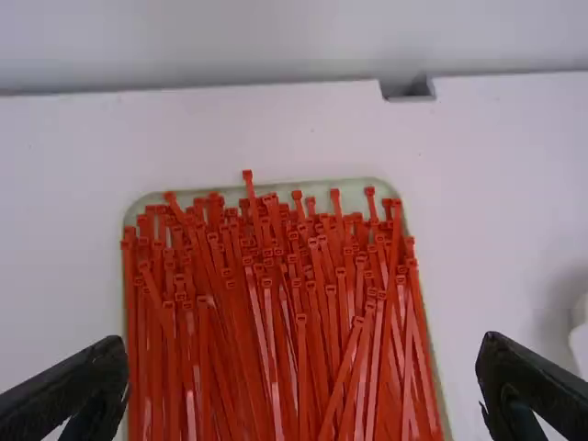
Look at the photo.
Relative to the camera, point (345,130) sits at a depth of 38.4 centimeters.
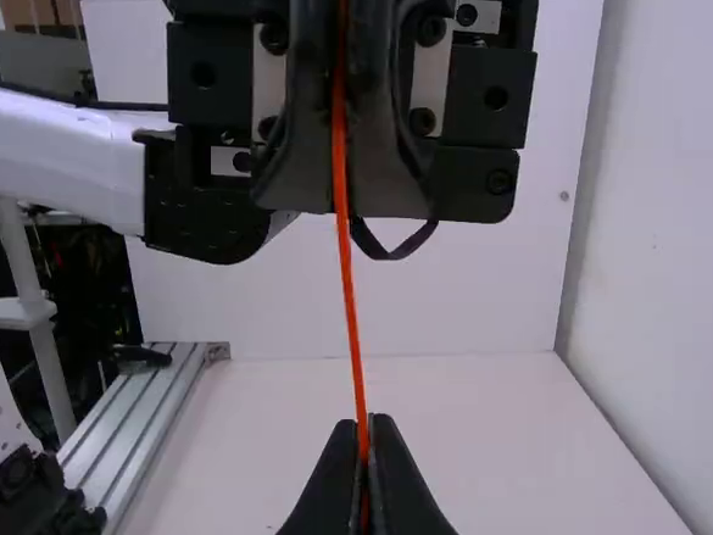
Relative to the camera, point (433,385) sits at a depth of 81.0 centimeters.
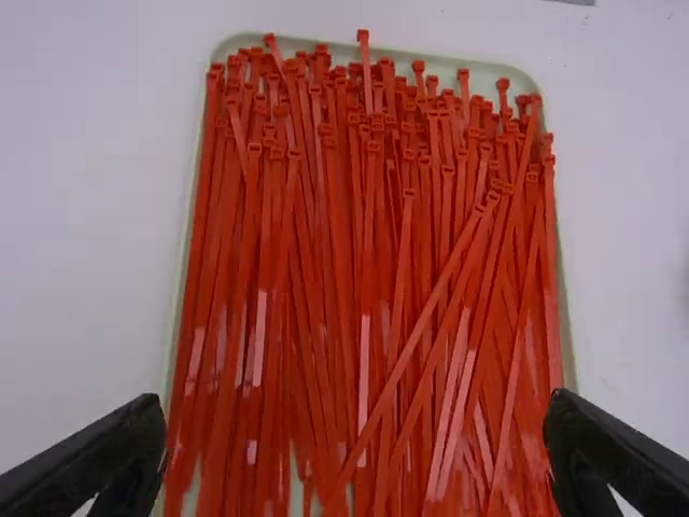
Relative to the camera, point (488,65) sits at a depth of 34.3 centimeters.
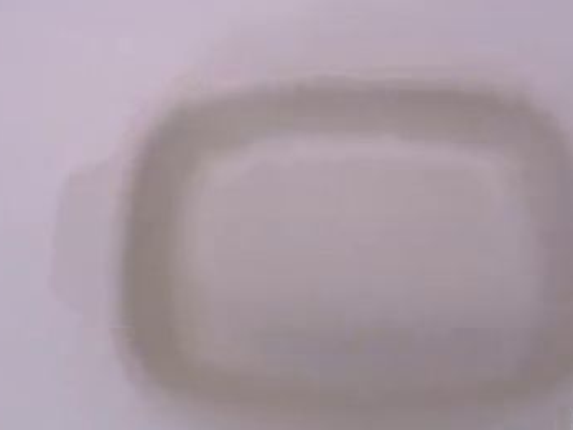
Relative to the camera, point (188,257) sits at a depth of 28.5 centimeters.
